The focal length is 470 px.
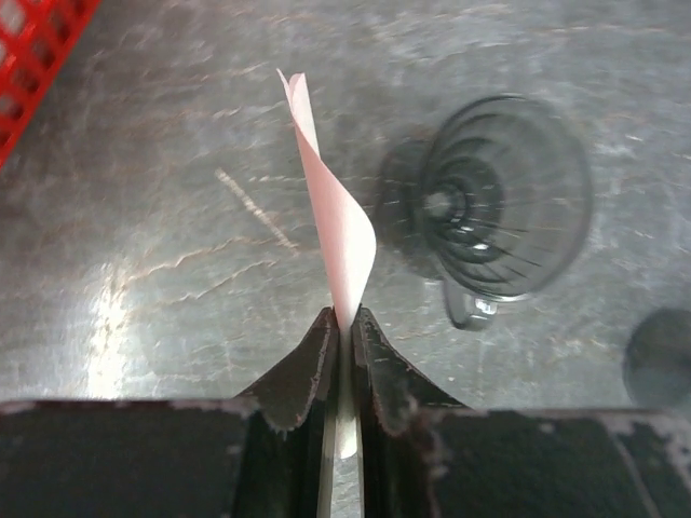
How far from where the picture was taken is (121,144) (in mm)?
258

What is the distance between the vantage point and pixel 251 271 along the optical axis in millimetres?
282

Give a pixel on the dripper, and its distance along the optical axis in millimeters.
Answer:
[504,199], 284 millimeters

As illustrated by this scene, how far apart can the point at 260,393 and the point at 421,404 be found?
0.028m

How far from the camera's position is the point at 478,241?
0.287 meters

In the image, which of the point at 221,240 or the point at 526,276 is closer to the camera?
the point at 526,276

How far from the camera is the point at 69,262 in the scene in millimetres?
256

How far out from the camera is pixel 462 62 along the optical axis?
0.311 m

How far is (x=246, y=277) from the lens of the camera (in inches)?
11.11

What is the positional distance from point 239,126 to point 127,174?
68mm

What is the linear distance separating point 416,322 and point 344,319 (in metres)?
0.191

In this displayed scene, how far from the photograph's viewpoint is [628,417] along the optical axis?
0.106ft

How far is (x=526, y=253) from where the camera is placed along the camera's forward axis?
261 mm

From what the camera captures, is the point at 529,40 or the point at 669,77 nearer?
the point at 529,40

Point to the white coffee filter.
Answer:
(335, 220)

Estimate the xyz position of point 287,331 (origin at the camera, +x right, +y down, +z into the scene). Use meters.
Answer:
(-0.036, 0.045, 0.291)

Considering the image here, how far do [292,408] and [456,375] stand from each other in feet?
0.893

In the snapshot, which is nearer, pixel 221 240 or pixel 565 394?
pixel 221 240

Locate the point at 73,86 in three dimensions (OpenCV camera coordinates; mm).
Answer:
(-146, -93, 250)
